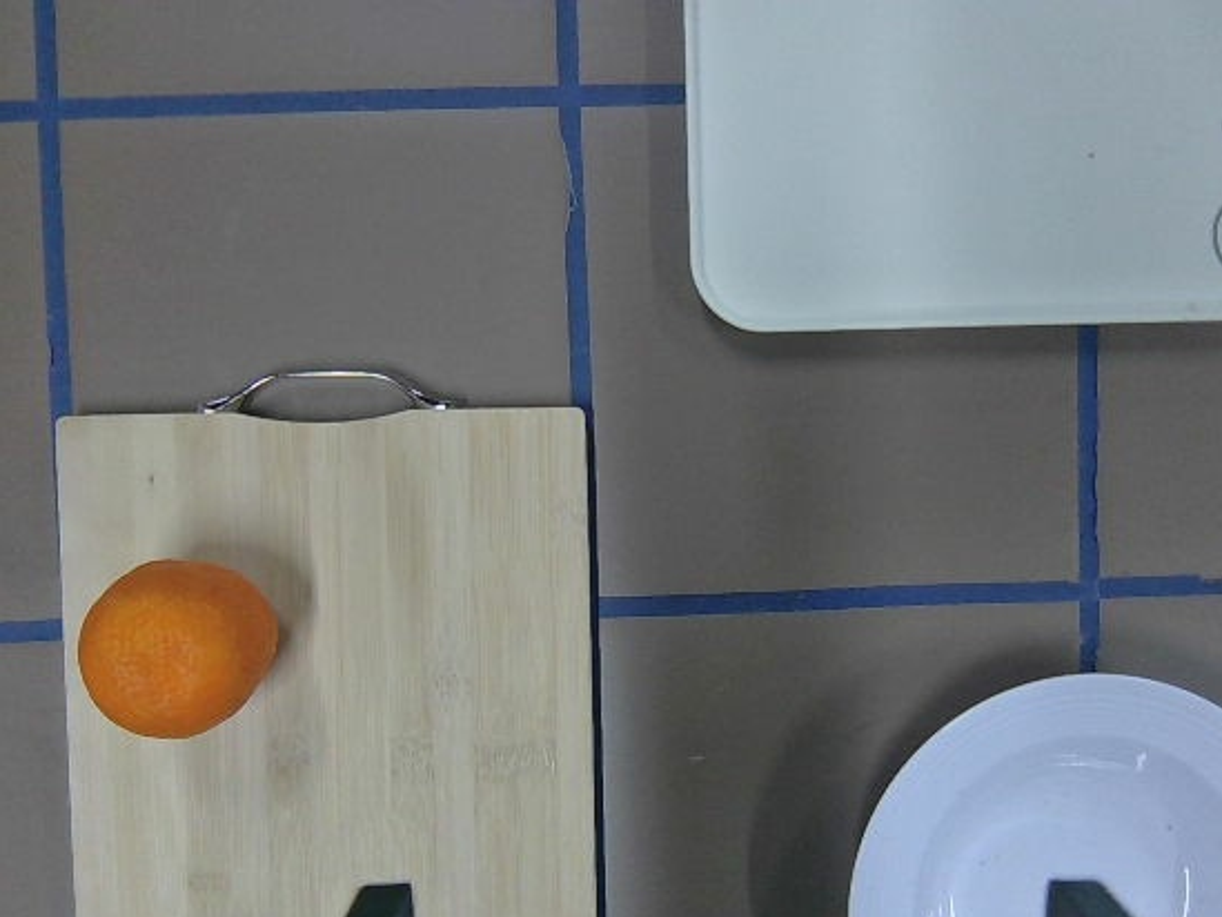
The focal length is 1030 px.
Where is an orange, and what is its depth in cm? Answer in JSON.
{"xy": [179, 646], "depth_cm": 41.1}
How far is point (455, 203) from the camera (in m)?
0.485
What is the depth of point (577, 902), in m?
0.490
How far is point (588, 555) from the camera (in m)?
0.484
